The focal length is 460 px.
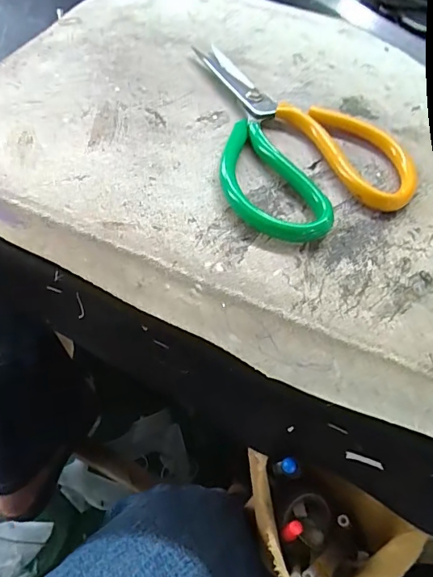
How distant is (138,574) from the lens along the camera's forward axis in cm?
26.1

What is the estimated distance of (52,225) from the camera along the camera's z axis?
0.252 meters

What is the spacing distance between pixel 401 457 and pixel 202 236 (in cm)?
15.1

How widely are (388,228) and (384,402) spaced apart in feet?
0.323

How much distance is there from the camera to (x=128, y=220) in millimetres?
253

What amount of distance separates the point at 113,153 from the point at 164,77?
0.085 metres

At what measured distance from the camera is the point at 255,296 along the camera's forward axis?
229 mm

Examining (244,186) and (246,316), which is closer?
(246,316)

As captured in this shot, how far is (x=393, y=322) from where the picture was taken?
0.733ft

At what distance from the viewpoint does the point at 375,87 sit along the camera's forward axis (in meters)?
0.334

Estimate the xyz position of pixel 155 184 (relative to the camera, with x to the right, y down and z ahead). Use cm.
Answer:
(-3.6, -6.1, 27.0)

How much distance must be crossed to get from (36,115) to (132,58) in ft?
0.292

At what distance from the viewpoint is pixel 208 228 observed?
0.828ft

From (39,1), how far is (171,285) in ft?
1.253

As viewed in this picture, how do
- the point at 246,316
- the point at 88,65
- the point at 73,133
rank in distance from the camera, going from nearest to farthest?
the point at 246,316
the point at 73,133
the point at 88,65

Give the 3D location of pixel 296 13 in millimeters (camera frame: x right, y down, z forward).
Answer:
(67, -233, 391)

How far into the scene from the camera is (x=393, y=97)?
0.329m

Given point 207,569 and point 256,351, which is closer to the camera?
point 256,351

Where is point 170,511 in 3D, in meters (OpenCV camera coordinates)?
(-0.030, 0.143, 0.295)

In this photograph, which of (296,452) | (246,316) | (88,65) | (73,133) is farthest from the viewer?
(88,65)

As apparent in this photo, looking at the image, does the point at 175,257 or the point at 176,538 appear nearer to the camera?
the point at 175,257

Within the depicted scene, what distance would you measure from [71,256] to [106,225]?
0.082 ft

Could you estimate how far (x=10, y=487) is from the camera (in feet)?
2.052
